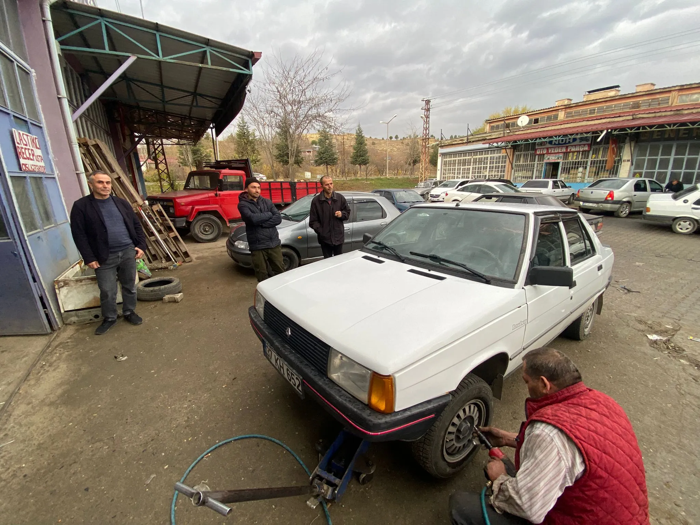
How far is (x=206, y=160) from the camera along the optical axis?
103 ft

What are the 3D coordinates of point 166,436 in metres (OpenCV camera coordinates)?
(-1.35, 1.29, 2.31)

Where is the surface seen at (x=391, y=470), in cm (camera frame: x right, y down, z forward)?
(28, 139, 209)

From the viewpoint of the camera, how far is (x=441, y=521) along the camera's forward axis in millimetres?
1782

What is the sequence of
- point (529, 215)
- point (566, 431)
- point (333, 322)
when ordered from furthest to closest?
point (529, 215)
point (333, 322)
point (566, 431)

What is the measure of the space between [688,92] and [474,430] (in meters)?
33.1

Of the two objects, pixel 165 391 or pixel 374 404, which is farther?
pixel 165 391

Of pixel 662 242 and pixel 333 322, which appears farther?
pixel 662 242

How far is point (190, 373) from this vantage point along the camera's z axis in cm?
304

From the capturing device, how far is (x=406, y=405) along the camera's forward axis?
1607 mm

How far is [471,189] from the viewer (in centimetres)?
1441

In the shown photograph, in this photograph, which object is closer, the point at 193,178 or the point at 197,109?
the point at 193,178

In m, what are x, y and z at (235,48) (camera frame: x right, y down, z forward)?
(-2.41, -4.53, 6.62)

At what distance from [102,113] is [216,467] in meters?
12.5

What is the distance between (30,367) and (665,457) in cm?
541

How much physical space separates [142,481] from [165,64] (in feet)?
30.1

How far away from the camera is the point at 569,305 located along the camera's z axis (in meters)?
2.82

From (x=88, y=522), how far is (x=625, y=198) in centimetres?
1672

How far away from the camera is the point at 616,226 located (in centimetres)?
1084

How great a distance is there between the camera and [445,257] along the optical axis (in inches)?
101

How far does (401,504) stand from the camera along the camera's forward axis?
6.13 feet

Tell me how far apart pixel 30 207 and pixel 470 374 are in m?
5.04

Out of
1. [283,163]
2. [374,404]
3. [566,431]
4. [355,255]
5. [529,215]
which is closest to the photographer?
[566,431]
